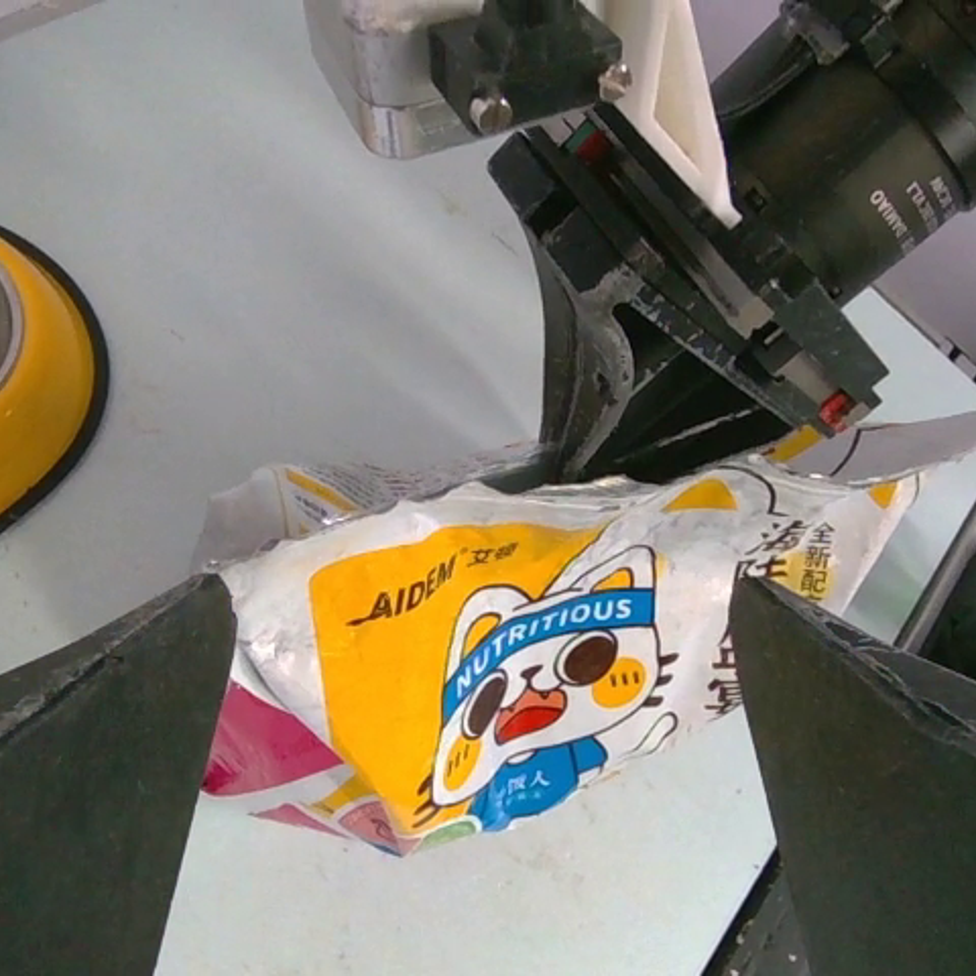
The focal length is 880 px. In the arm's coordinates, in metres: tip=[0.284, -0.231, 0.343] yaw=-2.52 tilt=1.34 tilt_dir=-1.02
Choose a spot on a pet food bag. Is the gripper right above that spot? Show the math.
Pet food bag: pixel (482, 651)
Spot straight below the gripper: (357, 720)
Error right in the image: about 0.045 m
Error up in the image: about 0.030 m
Image right, in the arm's axes = (cos(yaw), sin(yaw)) = (cos(-2.52), sin(-2.52)) = (-0.813, -0.582)
Image up, in the arm's axes = (-sin(yaw), cos(yaw)) = (0.582, -0.813)
Move = error right * image right + error up * image up = 0.045 * (-0.813, -0.582) + 0.030 * (0.582, -0.813) = (-0.019, -0.051) m
Target = tip + move = (0.284, -0.231) + (-0.019, -0.051) = (0.265, -0.282) m
Distance to move = sqrt((-0.019)^2 + (-0.051)^2) = 0.054 m
Lined up (within 0.02 m)? 0.054 >= 0.02, so no
